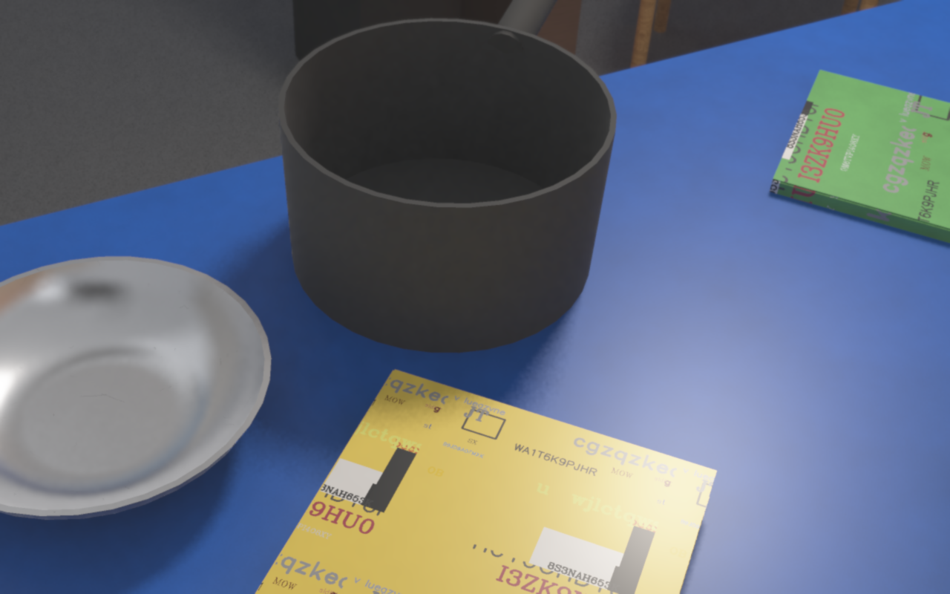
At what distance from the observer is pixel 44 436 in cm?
56.5

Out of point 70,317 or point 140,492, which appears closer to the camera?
point 140,492

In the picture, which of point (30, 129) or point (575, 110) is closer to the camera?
point (575, 110)

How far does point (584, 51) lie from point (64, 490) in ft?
7.248

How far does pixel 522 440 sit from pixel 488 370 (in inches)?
2.63

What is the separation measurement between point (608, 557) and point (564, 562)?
0.062 feet

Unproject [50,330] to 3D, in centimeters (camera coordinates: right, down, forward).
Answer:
(-20.8, 1.7, 60.5)

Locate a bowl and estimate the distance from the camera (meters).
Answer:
[120, 383], 0.592 meters

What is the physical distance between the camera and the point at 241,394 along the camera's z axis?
22.50 inches

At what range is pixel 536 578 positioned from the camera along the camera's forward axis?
503 millimetres

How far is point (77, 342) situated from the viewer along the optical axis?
60.7 centimetres

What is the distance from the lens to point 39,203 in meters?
2.151

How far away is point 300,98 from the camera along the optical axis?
649mm

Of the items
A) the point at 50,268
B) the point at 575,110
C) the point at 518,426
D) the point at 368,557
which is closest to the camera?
the point at 368,557

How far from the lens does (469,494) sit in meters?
0.533

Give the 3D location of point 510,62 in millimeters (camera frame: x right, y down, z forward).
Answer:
(20, -131, 691)

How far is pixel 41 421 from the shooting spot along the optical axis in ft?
1.876

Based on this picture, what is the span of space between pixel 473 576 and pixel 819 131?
0.410 metres
